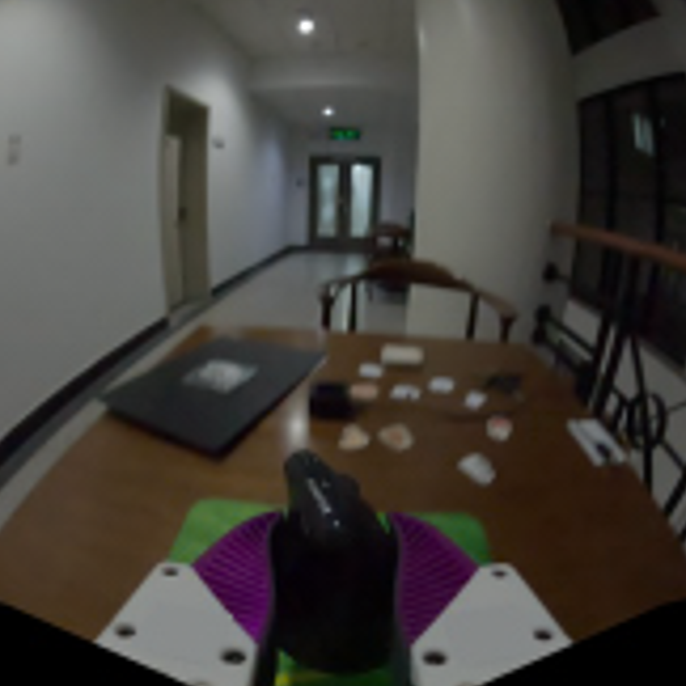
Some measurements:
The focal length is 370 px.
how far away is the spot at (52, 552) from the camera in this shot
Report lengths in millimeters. It's 201 mm away.
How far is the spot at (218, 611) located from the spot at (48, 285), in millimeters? Around 2118 mm.
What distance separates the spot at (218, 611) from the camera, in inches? 2.8 in from the camera.
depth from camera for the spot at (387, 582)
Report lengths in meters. It's roughly 0.104 m from the lens.
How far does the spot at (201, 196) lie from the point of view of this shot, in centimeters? I'd estimate 327.5 cm.
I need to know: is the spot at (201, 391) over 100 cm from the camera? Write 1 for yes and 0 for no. 0
